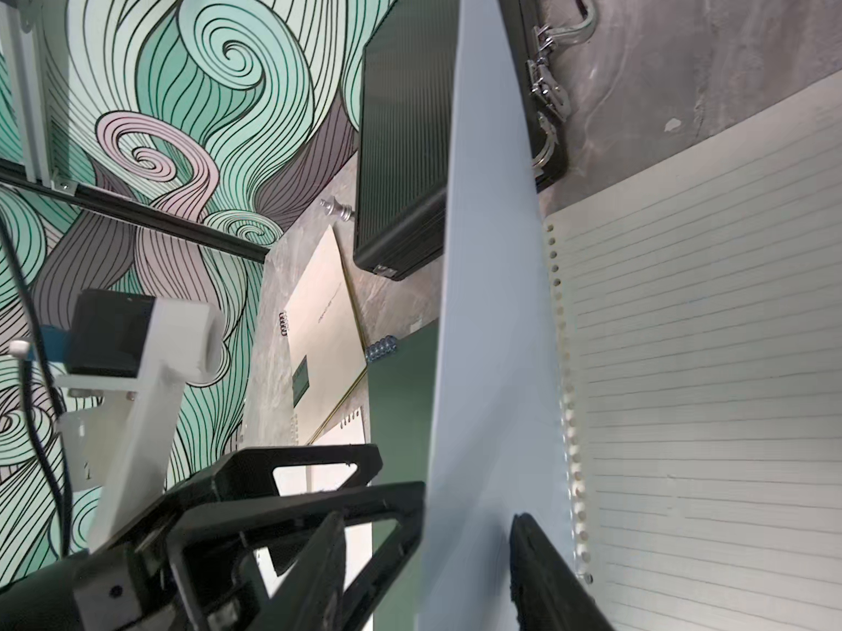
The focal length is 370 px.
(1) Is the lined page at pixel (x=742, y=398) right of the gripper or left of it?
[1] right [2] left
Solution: 1
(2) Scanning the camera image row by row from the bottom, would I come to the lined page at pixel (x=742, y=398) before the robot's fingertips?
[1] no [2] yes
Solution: 1
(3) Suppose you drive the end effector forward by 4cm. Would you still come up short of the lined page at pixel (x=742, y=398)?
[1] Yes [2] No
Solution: 1
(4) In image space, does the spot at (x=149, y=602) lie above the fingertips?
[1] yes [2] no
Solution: 2
